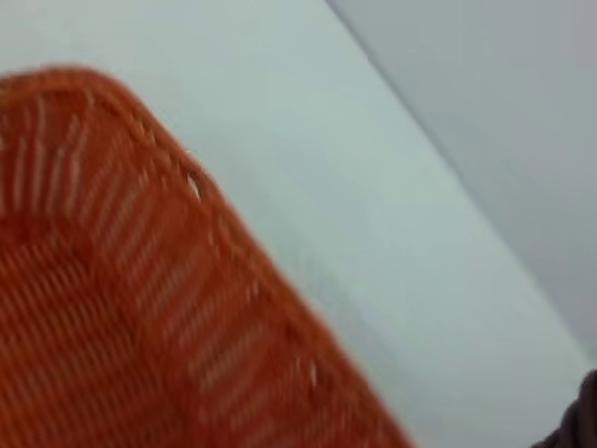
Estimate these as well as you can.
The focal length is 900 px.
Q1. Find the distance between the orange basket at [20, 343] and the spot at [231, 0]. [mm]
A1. 349

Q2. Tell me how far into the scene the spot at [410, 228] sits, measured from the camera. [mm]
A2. 608

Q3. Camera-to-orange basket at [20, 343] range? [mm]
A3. 445

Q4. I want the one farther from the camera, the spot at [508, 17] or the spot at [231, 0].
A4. spot at [231, 0]

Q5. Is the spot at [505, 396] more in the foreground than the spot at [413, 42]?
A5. Yes

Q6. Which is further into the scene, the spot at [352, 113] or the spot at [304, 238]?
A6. spot at [352, 113]

